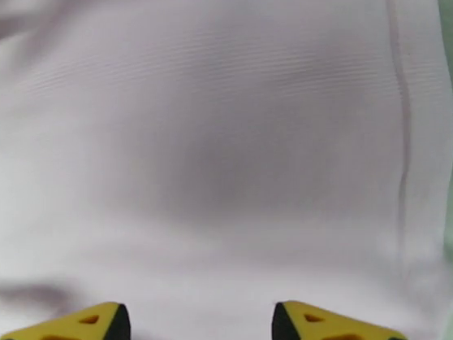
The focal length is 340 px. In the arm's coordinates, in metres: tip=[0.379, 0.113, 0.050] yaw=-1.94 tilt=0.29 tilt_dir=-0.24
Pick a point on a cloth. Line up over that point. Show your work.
Cloth: at (209, 101)
Going straight down, the gripper lands at: (215, 259)
Error right in the image ≈ -0.002 m
Error up in the image ≈ 0.059 m
Image right, in the arm's axes = (cos(yaw), sin(yaw)) = (cos(-1.94), sin(-1.94)) = (-0.361, -0.933)
Image up, in the arm's axes = (-sin(yaw), cos(yaw)) = (0.933, -0.361)
Move = error right × image right + error up × image up = -0.002 × (-0.361, -0.933) + 0.059 × (0.933, -0.361) = (0.056, -0.019) m
Target = tip + move = (0.379, 0.113) + (0.056, -0.019) = (0.435, 0.094) m
Distance to move = √(0.056² + (-0.019)²) = 0.059 m
Lined up before the move (within 0.02 m)? 0.059 ≥ 0.02, so no
